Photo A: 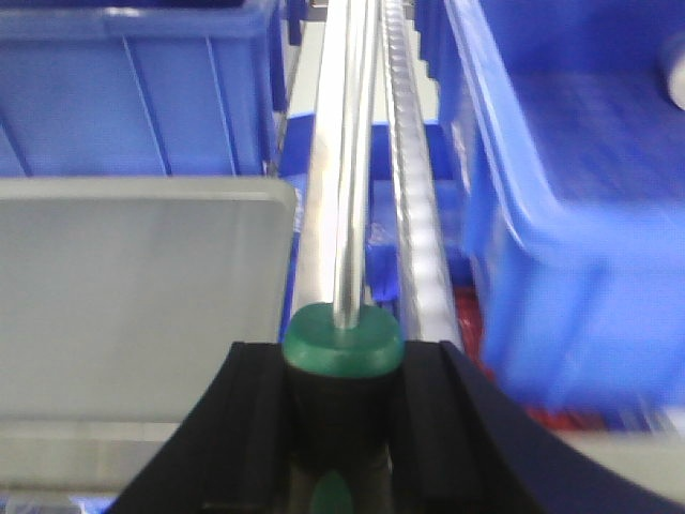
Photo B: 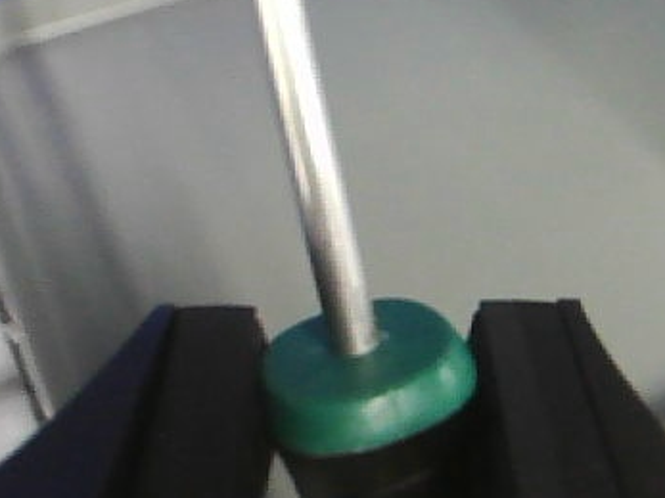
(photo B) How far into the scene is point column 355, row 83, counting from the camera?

About 367 mm.

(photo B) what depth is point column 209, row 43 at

About 374 mm.

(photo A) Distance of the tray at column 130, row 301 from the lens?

About 407 mm.

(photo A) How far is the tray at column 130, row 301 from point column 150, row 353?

About 56 mm.

